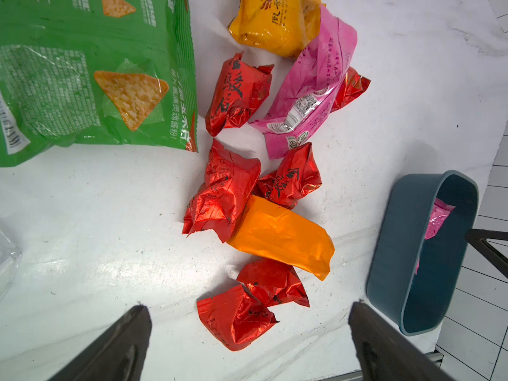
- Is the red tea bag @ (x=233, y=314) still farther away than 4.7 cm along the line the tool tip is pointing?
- yes
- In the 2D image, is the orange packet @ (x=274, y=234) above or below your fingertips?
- In the 2D image, the orange packet @ (x=274, y=234) is above the fingertips.
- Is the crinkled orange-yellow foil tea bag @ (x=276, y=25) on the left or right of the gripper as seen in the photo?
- I'm going with right.
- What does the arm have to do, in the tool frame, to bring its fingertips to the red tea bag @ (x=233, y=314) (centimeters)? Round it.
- The hand-frame displacement from the fingertips to the red tea bag @ (x=233, y=314) is 1 cm to the left, 11 cm down and 8 cm forward.
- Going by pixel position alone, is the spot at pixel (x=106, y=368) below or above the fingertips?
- In the shot, the spot at pixel (x=106, y=368) is below the fingertips.
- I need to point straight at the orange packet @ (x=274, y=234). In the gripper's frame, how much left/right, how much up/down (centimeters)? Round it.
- In gripper coordinates, pointing the fingers straight at the orange packet @ (x=274, y=234) calls for a shift of 4 cm to the right and 5 cm down.
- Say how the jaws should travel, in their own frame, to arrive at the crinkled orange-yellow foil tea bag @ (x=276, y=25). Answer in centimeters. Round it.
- Using the gripper's own axes, the move from the fingertips to the crinkled orange-yellow foil tea bag @ (x=276, y=25) is 3 cm to the right, 12 cm up and 16 cm forward.
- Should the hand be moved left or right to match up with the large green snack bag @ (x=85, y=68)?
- For the large green snack bag @ (x=85, y=68), it's left.
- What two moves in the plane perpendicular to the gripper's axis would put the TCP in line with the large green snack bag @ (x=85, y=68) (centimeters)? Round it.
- To line the gripper up with the large green snack bag @ (x=85, y=68) in its own frame, it should move 9 cm to the left and 9 cm up.
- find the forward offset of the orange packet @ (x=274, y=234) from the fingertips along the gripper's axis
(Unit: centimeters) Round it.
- 11 cm from the fingertips.
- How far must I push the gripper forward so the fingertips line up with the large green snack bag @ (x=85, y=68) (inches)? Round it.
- I'd say 3 in.
